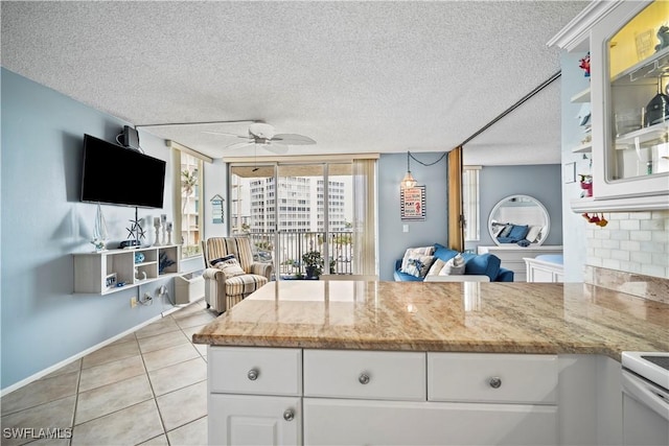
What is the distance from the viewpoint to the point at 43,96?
8.11 ft

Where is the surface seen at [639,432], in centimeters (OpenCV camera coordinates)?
(84, 58, 82)

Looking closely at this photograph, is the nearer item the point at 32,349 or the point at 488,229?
the point at 32,349

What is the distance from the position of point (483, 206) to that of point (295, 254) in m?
3.85

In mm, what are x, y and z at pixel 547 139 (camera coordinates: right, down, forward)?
(3033, -1192, 4230)

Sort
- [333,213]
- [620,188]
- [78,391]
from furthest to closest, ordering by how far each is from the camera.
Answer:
[333,213] → [78,391] → [620,188]

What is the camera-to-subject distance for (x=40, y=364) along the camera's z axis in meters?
2.40

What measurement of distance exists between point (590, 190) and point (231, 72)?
96.1 inches

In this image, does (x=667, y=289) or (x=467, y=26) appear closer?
(x=667, y=289)

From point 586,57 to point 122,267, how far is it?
4.08 m

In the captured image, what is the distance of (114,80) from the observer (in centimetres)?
240

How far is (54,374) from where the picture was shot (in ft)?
8.00

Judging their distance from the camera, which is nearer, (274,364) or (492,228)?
(274,364)

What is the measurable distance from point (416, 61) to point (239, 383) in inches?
87.2

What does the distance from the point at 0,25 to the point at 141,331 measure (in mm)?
2956

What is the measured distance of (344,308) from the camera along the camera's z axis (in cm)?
125

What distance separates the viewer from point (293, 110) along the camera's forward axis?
3037mm

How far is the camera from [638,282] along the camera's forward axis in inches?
55.4

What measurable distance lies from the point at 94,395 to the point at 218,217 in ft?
11.3

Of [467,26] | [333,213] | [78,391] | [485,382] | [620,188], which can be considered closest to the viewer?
[485,382]

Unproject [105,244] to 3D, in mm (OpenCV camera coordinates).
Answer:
(-2241, 214, 2898)

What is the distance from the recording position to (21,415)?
1.92 m

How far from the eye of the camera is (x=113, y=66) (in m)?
2.17
